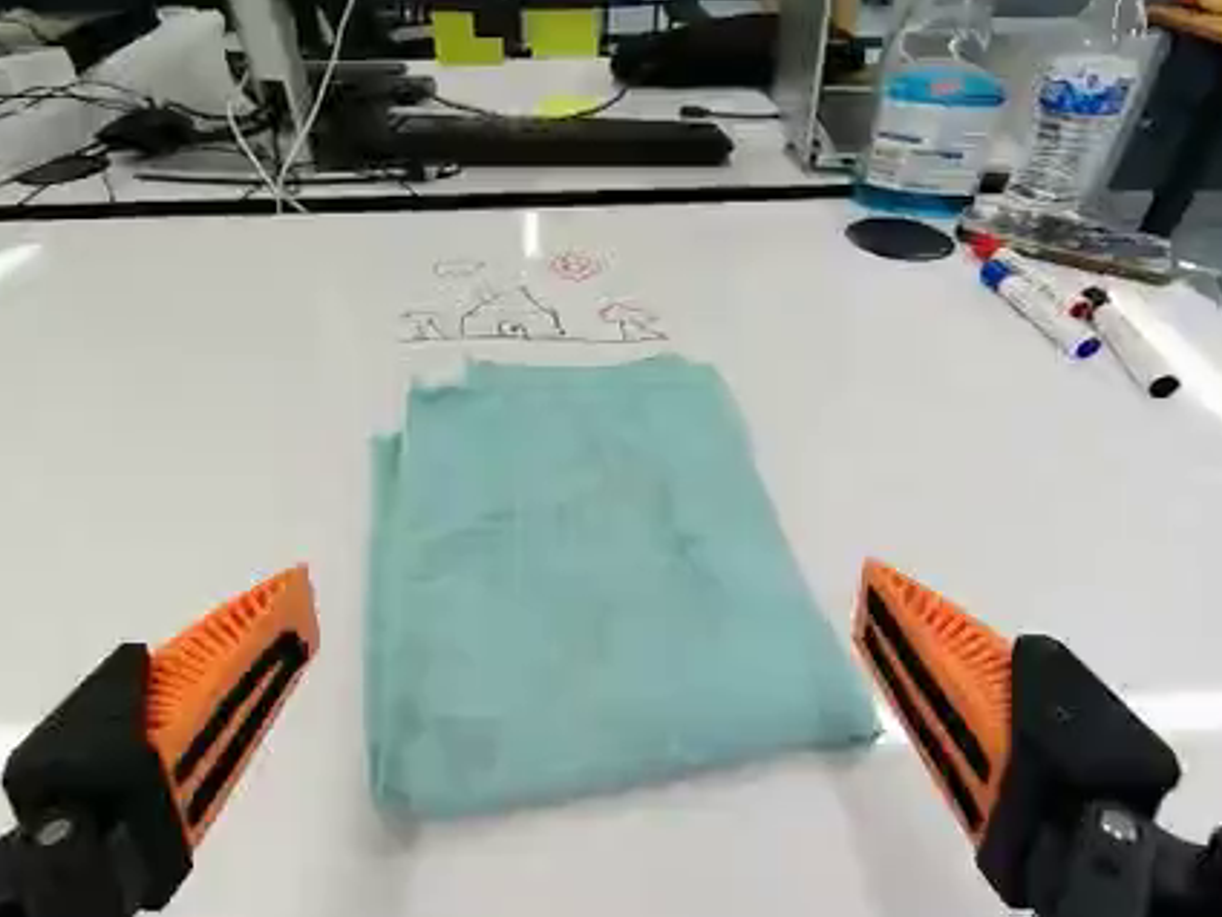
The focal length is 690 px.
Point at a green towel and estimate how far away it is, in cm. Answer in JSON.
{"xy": [580, 583], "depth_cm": 29.8}
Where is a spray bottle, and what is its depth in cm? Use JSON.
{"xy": [943, 76], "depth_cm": 57.6}
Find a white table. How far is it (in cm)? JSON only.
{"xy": [7, 523], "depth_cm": 33.6}
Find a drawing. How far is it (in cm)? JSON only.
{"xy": [525, 312], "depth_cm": 50.8}
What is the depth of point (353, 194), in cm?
68.0
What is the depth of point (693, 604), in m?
0.292
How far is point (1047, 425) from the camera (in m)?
0.402
